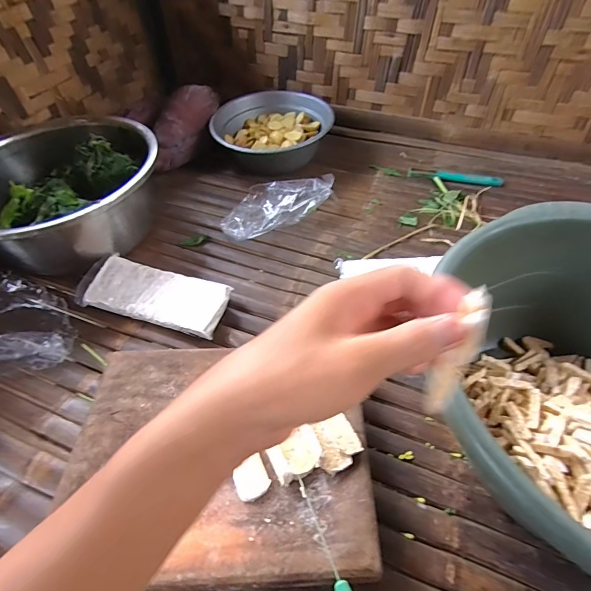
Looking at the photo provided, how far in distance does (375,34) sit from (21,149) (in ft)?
2.177

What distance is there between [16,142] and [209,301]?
436 millimetres

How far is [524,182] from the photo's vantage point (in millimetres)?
698

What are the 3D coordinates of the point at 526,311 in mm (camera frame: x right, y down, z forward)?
(283, 20, 454)

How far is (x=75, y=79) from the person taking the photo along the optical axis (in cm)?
70.5

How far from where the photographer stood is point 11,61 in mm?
599

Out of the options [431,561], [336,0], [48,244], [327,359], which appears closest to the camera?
[327,359]

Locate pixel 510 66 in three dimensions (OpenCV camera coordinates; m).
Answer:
(0.381, -0.406, 0.655)

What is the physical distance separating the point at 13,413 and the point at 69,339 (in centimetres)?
10.4

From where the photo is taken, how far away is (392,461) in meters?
0.387

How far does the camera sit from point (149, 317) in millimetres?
493

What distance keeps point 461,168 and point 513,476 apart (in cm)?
65.6

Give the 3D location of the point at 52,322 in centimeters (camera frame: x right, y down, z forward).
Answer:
(-34.3, 3.8, 52.1)

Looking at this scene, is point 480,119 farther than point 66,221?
Yes

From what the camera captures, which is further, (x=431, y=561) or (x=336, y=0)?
(x=336, y=0)

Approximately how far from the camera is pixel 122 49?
30.78 inches

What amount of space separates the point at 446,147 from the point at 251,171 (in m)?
0.409

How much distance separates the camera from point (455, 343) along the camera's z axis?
0.596ft

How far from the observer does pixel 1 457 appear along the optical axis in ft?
1.310

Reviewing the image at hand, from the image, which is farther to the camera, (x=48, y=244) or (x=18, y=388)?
(x=48, y=244)

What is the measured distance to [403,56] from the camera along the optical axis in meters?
0.708

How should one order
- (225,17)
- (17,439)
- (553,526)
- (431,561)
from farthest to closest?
(225,17) → (17,439) → (431,561) → (553,526)

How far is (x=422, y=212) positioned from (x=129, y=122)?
1.675 ft
